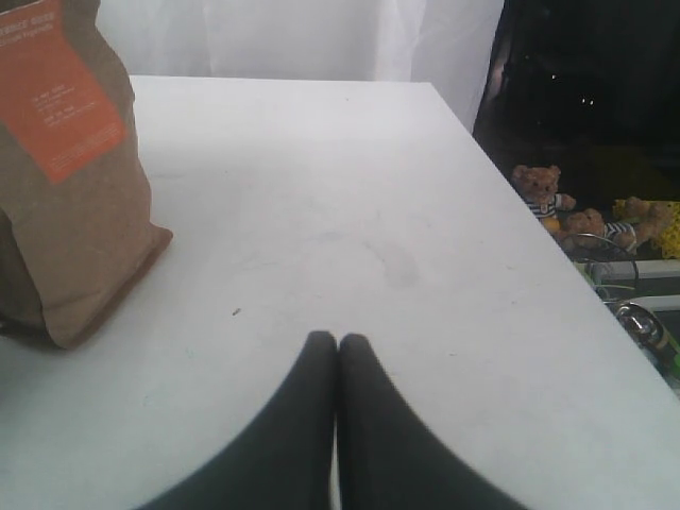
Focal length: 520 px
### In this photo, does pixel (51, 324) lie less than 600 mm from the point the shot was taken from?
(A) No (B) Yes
B

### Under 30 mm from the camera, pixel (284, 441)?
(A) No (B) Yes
A

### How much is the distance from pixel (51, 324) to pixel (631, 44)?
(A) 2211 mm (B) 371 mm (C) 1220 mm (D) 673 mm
C

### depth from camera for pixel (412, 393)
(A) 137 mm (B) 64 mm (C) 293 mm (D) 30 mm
C

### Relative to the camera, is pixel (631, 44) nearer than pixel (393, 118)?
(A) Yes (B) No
B

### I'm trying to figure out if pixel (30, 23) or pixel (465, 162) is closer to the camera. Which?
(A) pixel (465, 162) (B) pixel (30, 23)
B

